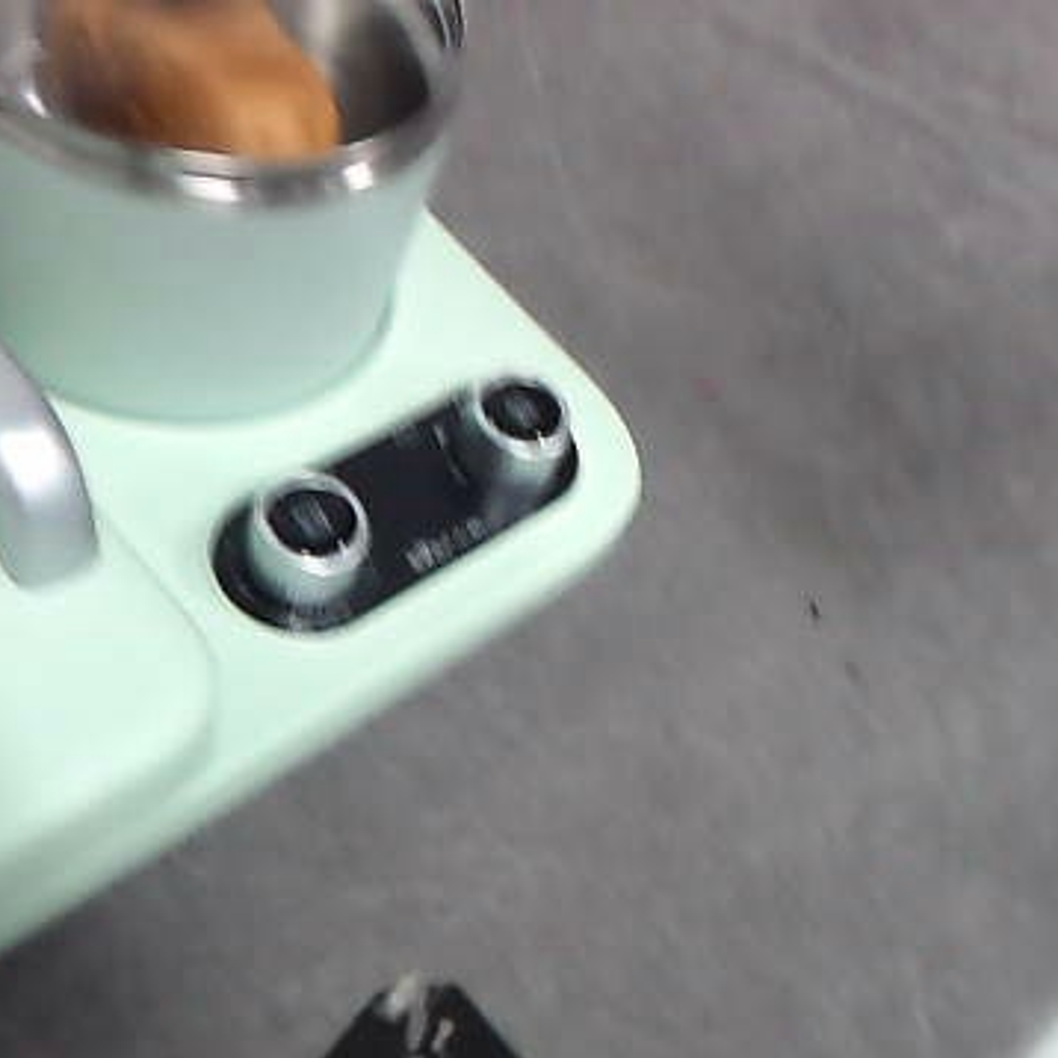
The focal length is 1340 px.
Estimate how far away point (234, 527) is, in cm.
38.0
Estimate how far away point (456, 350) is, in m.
0.443
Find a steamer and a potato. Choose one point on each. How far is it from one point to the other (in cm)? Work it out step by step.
Steamer: at (175, 252), depth ~ 34.2 cm
Potato: at (193, 75), depth ~ 35.5 cm
Offset across the image ~ 5.1 cm
Depth offset = 35.5 - 34.2 = 1.3 cm
Total distance = sqrt(offset across the image**2 + depth offset**2) = sqrt(5.1**2 + 1.3**2) = 5.3 cm
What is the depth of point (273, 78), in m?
0.360
